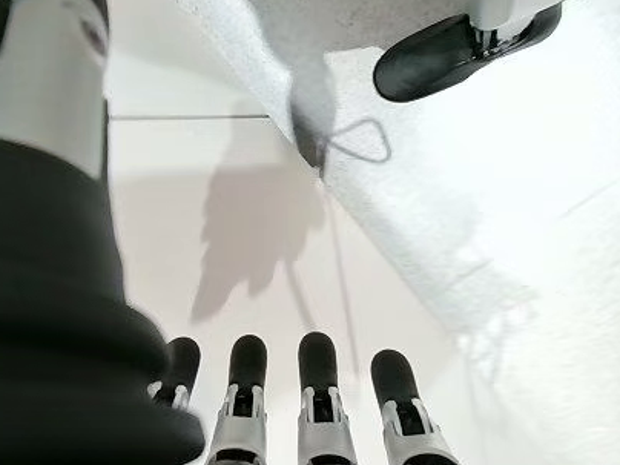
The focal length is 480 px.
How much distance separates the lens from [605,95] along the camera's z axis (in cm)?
55.9

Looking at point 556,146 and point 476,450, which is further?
point 556,146

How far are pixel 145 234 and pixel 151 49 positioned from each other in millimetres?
214

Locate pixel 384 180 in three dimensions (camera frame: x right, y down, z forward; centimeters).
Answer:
(8.9, -6.3, 60.8)

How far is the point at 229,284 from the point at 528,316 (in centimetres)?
47.2

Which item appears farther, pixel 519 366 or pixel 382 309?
pixel 519 366

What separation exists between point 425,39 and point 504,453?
0.423 m

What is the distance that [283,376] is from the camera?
0.238 m

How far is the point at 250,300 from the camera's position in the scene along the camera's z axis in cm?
25.9

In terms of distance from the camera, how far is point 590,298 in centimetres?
59.6

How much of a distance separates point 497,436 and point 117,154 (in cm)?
44.2

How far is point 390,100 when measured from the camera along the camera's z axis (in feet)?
1.909

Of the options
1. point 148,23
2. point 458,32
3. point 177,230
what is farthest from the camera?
point 458,32

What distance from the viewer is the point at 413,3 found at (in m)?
0.563

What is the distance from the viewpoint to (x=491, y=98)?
0.575 m

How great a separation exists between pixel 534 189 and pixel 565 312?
0.149 meters

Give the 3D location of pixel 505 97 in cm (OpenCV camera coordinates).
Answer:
(21.1, -14.6, 57.2)

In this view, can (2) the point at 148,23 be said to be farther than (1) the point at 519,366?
No

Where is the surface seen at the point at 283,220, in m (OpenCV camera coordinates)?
(-0.021, -0.009, 0.370)

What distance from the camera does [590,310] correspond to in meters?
0.597

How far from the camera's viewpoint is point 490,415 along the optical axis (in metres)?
0.515

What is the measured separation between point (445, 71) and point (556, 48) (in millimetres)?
115

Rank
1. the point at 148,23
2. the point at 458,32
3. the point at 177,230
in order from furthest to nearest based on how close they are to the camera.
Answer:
the point at 458,32 → the point at 148,23 → the point at 177,230
